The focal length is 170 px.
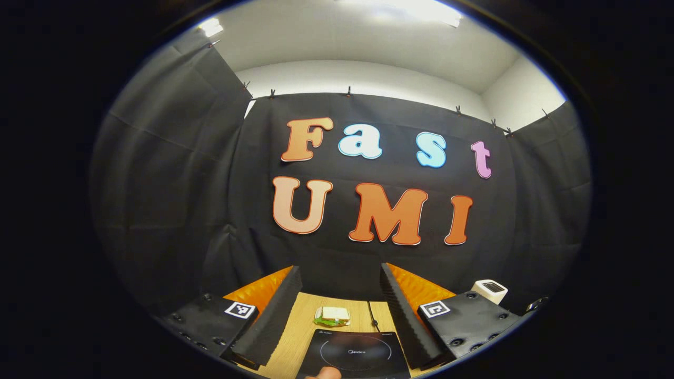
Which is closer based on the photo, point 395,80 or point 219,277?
point 219,277

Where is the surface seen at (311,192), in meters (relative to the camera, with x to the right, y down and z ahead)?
(-0.119, 0.007, 0.821)

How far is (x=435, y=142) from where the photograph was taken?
0.780 meters

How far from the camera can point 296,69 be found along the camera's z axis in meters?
1.368

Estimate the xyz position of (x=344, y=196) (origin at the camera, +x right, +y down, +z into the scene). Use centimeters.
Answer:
(3.8, 2.7, 79.6)

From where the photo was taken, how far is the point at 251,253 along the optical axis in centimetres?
80.0

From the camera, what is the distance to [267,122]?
3.291 feet

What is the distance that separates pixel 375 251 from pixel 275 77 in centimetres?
213.6

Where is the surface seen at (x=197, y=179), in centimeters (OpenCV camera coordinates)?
(-66.9, -6.2, 60.2)

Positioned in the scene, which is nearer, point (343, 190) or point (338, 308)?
point (338, 308)

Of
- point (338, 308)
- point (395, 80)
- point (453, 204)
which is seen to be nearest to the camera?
point (338, 308)

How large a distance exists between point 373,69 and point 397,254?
182.3 centimetres

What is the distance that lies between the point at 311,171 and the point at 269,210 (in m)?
0.329

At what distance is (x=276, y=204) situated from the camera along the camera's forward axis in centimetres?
83.9

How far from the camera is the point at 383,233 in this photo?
2.386 ft

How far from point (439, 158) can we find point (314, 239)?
0.803 m

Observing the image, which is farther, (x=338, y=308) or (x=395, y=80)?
(x=395, y=80)

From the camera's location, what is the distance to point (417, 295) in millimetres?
81

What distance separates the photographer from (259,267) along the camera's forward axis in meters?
0.806

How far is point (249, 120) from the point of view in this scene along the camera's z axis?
3.265 feet

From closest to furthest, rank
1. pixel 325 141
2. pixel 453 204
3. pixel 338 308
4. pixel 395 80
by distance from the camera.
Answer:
pixel 338 308 < pixel 453 204 < pixel 325 141 < pixel 395 80

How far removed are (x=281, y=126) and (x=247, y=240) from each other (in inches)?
32.09

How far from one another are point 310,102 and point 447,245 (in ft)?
4.210
